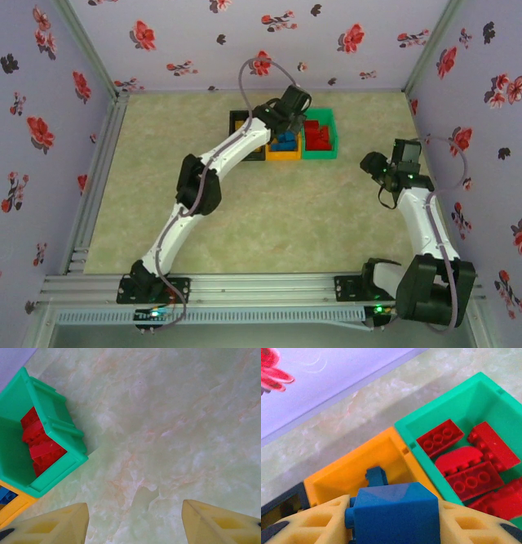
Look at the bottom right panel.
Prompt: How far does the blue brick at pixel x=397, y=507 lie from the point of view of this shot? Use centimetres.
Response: 6.9cm.

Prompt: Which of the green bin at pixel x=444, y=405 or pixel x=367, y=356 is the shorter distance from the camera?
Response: The green bin at pixel x=444, y=405.

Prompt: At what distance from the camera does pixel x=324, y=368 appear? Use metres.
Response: 0.289m.

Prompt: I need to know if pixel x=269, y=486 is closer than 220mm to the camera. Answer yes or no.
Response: No.

